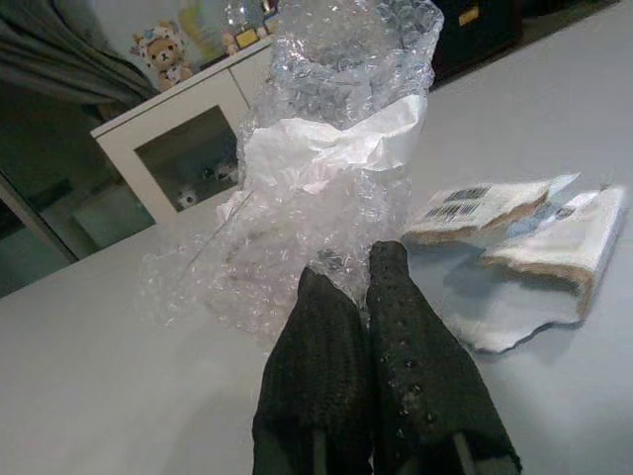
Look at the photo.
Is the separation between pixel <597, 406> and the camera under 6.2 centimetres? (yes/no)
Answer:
No.
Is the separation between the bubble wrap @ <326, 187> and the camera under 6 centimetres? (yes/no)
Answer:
No.
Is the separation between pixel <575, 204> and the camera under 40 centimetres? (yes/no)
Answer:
Yes.
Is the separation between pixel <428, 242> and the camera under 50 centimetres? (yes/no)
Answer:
Yes.
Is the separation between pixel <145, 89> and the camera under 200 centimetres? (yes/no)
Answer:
Yes.
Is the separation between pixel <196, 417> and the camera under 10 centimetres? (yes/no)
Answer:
No.
